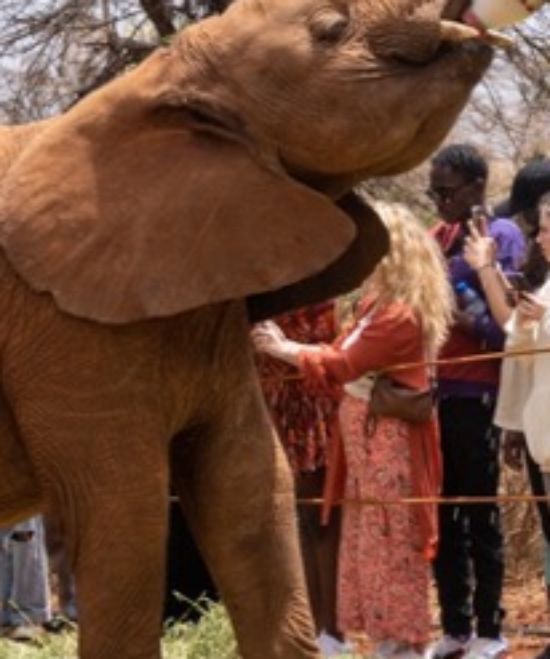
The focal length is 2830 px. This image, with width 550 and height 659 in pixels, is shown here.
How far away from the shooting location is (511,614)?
14.2 metres

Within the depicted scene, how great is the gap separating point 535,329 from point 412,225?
66cm

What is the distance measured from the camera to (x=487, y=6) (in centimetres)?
708

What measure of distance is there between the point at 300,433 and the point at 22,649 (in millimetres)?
1607

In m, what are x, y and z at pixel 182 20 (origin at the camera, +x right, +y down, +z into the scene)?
(-0.51, -1.70, 15.52)

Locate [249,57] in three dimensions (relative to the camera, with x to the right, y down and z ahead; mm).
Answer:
(-66, -707, 7320)

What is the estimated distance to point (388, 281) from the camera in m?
10.9

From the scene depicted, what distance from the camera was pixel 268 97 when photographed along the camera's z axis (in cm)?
729

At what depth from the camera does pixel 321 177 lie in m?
7.45

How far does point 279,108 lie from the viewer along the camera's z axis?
7279mm

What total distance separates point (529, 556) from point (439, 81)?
8.88 m

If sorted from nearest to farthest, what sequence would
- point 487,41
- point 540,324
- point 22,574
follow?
point 487,41, point 540,324, point 22,574

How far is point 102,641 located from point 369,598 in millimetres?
3971

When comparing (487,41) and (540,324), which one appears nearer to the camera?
(487,41)

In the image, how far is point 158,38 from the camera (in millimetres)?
15562

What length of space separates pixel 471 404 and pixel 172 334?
4383 millimetres

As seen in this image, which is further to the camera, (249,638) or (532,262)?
(532,262)

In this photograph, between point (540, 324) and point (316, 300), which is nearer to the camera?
point (316, 300)

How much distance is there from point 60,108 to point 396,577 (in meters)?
5.36

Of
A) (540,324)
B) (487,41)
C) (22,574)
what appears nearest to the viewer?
(487,41)

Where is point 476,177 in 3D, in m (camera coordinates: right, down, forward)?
(0.83, -0.63, 11.65)

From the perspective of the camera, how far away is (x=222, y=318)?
7592mm

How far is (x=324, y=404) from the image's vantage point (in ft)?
39.0
